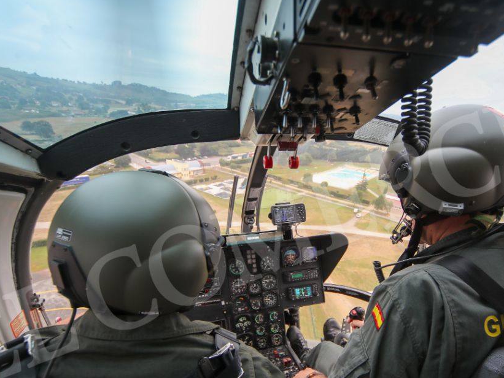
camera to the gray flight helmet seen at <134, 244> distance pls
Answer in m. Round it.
0.58 m
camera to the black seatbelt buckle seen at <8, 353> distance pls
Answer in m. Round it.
0.56 m
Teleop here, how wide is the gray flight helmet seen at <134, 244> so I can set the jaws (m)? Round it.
0.28 m
